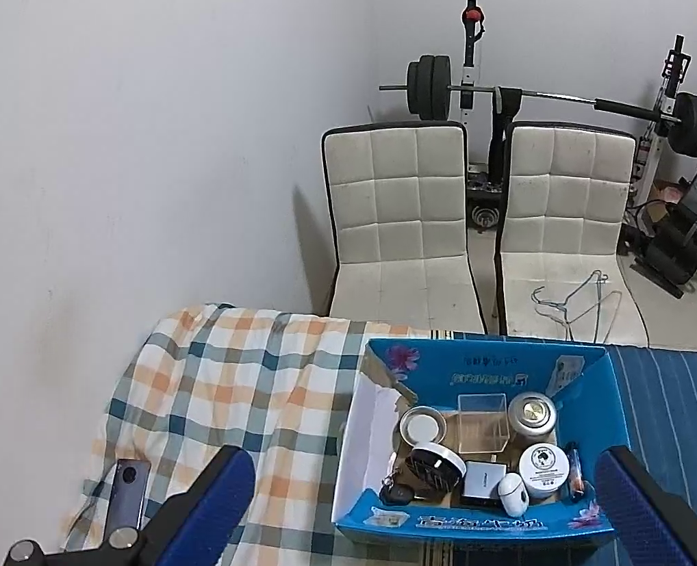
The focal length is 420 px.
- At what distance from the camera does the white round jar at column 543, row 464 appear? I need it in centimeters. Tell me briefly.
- I'd say 45.1 cm.
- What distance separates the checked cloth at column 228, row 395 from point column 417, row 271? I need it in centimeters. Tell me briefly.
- Roughly 75.7 cm.
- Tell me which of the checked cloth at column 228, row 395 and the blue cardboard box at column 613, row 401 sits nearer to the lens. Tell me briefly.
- The blue cardboard box is closest.
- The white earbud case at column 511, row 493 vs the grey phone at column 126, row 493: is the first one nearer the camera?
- Yes
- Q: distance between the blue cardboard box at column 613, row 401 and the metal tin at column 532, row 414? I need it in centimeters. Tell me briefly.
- Looks like 11.0 cm.
